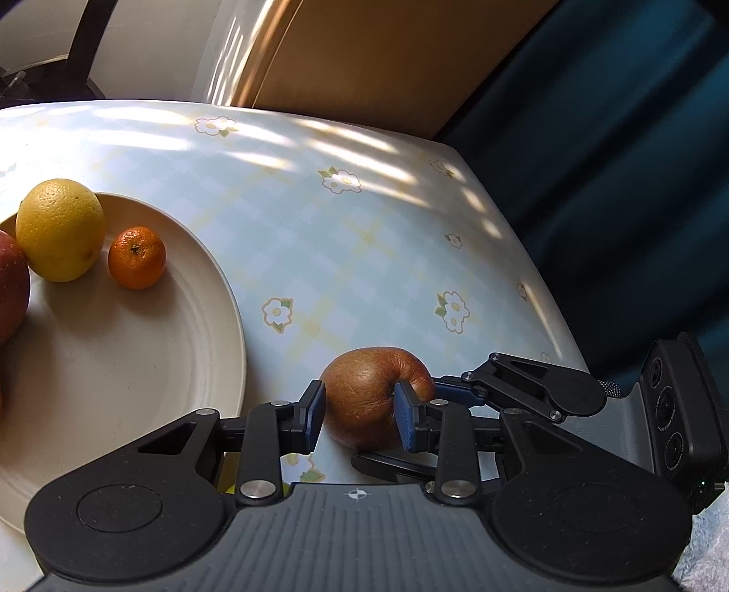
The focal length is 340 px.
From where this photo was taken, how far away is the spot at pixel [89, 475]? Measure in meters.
Its depth is about 0.051 m.

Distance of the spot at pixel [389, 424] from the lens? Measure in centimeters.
That's 15.2 cm.

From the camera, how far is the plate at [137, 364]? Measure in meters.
I'd estimate 0.153 m.

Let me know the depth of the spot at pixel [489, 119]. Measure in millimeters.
It's roughly 475 mm from the lens.

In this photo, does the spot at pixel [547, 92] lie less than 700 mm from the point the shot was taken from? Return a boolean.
true

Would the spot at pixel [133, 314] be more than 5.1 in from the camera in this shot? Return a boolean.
true

